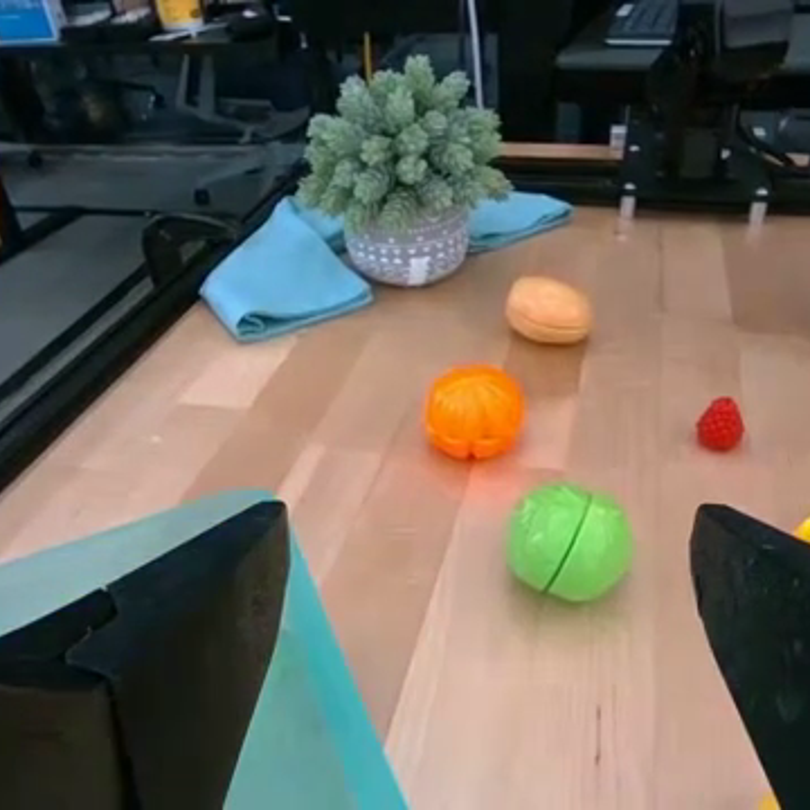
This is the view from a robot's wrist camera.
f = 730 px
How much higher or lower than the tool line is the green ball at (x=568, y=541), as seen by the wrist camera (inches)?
down by 3.5 inches
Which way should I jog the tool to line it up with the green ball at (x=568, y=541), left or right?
right
